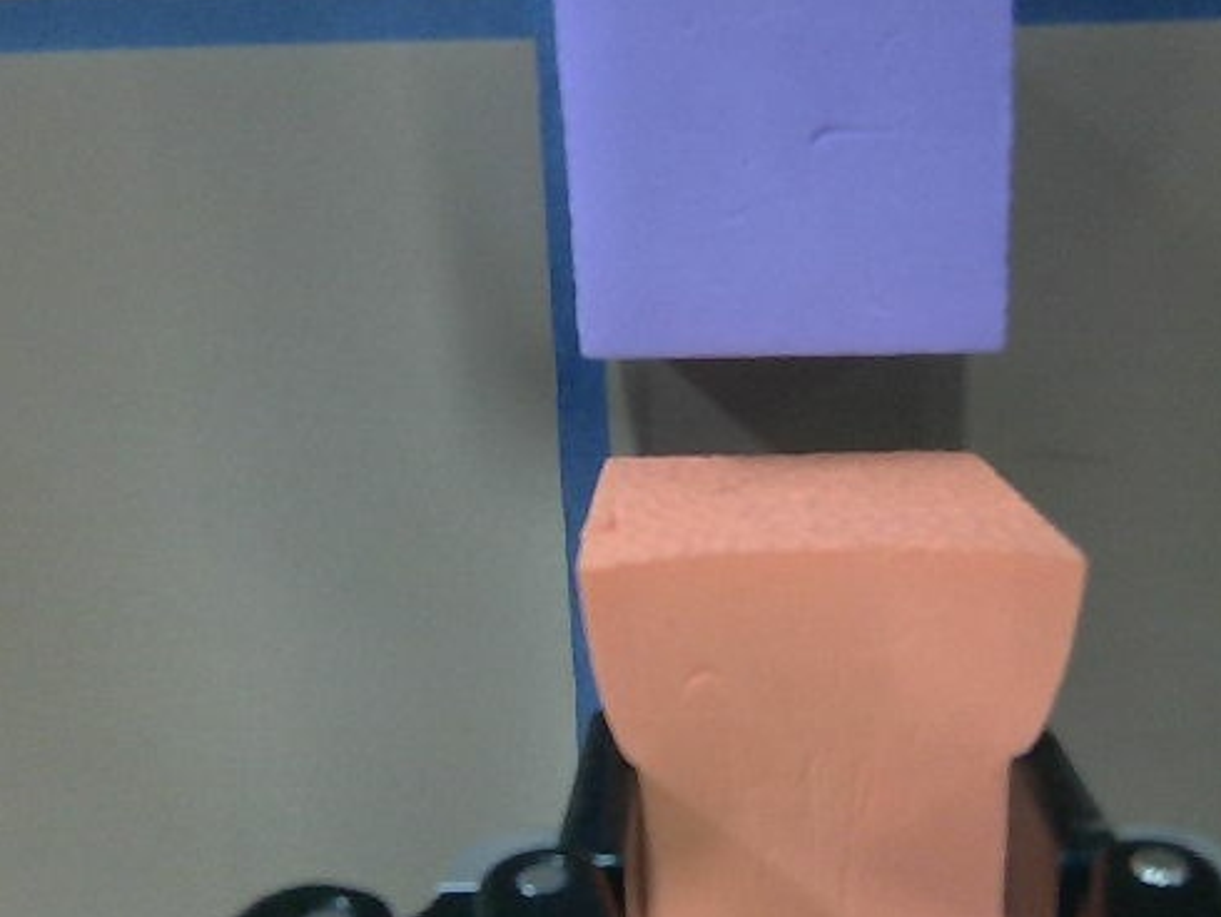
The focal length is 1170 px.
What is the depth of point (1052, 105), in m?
0.216
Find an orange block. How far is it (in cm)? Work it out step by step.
Position in the image: (828, 636)
Edges: (624, 751), (1028, 745)
Size in the image = √((1028 − 624)² + (751 − 745)²) = 404 px
Actual size ≈ 4.8 cm
Distance = focal length × actual size / size in the image = 1170 × 4.8 / 404 = 13.9 cm
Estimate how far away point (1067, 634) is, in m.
0.136
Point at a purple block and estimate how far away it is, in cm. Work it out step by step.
Position in the image: (791, 103)
Edges: (566, 132), (1010, 124)
Size in the image = √((1010 − 566)² + (132 − 124)²) = 444 px
Actual size ≈ 5.9 cm
Distance = focal length × actual size / size in the image = 1170 × 5.9 / 444 = 15.5 cm
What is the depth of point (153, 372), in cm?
22.7
